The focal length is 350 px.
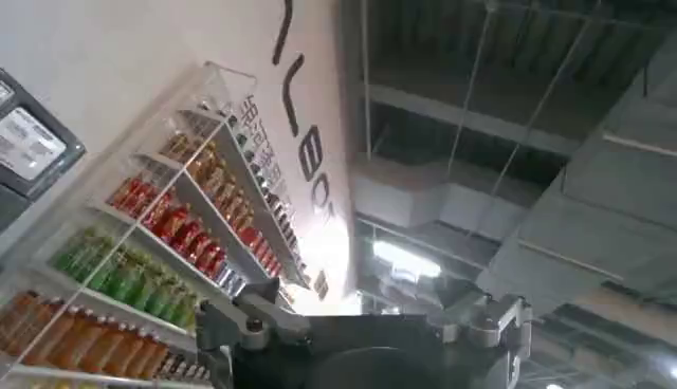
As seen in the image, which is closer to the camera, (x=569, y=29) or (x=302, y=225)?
(x=569, y=29)

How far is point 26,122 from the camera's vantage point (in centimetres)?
55.7

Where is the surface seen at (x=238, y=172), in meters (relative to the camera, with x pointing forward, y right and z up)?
(2.094, -0.623, 0.171)

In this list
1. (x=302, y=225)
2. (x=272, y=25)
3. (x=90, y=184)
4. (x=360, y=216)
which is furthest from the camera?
(x=360, y=216)

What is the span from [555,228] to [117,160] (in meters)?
3.983

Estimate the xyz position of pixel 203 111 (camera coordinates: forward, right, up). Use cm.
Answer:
(174.3, -69.5, 44.8)

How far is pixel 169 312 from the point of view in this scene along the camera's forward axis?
6.461 ft

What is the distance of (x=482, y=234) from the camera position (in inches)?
212.98

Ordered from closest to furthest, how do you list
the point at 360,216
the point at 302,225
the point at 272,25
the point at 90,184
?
the point at 90,184 < the point at 272,25 < the point at 302,225 < the point at 360,216

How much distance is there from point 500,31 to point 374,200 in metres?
2.875

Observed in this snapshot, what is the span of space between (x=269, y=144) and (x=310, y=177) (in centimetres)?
106.0

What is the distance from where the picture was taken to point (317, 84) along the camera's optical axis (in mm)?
3250

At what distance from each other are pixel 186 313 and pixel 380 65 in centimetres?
317.2

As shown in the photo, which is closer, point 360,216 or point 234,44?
point 234,44

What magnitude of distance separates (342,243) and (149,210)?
4.782 metres

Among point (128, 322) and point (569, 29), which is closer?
point (128, 322)

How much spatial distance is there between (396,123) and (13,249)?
427.2 centimetres

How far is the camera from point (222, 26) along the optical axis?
1.947 meters

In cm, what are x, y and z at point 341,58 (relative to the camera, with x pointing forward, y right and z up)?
(349.3, -1.6, 142.5)

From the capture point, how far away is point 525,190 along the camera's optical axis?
4399 millimetres

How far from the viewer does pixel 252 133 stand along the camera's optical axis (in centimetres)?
264.0

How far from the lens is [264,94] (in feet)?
8.423

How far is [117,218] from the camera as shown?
1.505 metres
